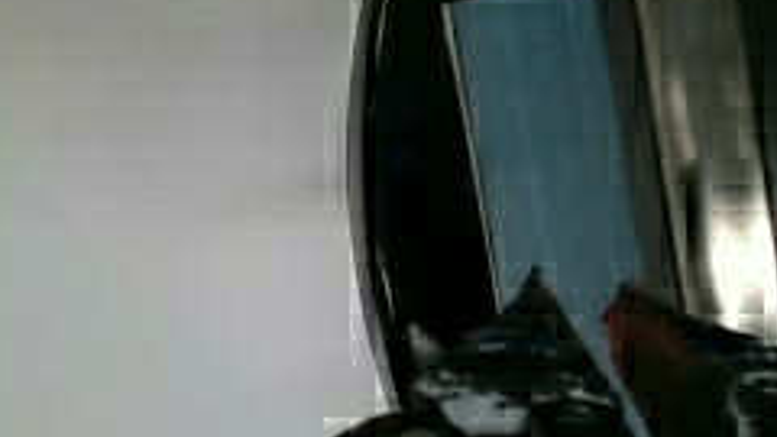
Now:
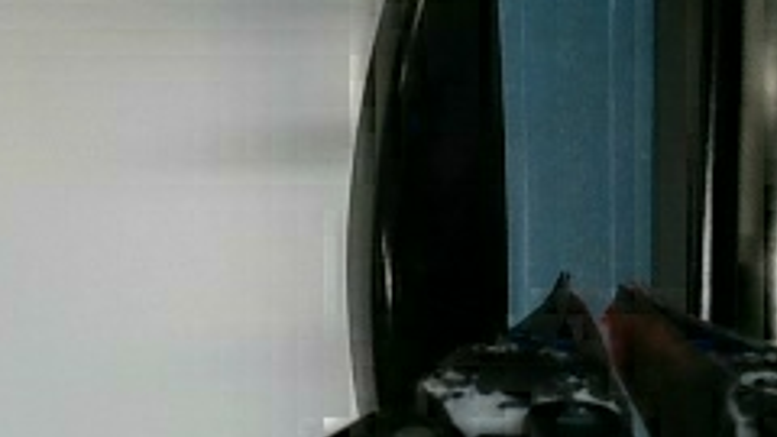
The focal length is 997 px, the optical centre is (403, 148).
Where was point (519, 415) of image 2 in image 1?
on the gripper
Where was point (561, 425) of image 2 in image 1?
on the gripper
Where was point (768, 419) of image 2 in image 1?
on the gripper
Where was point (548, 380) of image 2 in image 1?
on the gripper
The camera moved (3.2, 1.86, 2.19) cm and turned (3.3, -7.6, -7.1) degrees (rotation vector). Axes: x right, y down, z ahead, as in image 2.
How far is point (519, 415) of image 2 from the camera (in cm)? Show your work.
Match in image 1: it moves with the camera, so can't triangulate
Estimated depth ~ 11.3 cm
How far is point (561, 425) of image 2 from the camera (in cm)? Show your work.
Match in image 1: it moves with the camera, so can't triangulate
Estimated depth ~ 11.0 cm
